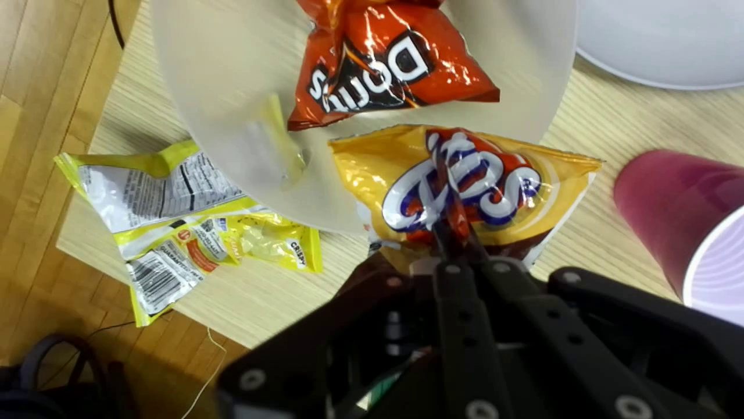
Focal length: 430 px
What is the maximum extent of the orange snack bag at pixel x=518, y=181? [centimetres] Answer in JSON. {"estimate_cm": 8.6}
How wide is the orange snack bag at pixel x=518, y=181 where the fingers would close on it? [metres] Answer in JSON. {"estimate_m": 0.039}
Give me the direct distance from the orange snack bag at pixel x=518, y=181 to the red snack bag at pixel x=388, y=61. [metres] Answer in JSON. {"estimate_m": 0.095}
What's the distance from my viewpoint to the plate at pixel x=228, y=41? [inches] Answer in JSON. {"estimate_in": 9.7}
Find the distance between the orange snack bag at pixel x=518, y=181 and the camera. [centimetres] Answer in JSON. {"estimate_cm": 15.0}
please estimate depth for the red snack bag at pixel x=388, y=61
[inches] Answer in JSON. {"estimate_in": 8.2}
